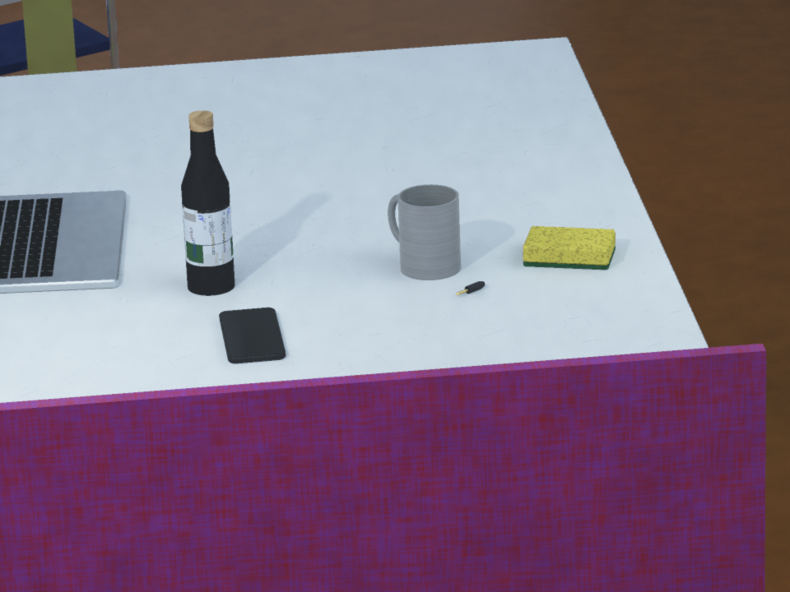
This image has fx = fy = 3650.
What's the distance between the bottle at (206, 213) and the phone at (252, 335), in centimeters?
Answer:
Roughly 19 centimeters
depth of the mug at (427, 231)
In centimeters, please.
Answer:
Roughly 456 centimeters
Report the depth value at the point at (275, 180). In centimeters, please.
Answer:
Roughly 491 centimeters
Guess how far the bottle at (206, 213) is from the lens. In centimeters, please.
Answer:
Roughly 452 centimeters
Find the distance between the point at (67, 193) and the camera. In centimeters, please.
Answer:
Roughly 486 centimeters
Range to the sponge at (569, 247), in centimeters?
Answer:
Roughly 459 centimeters
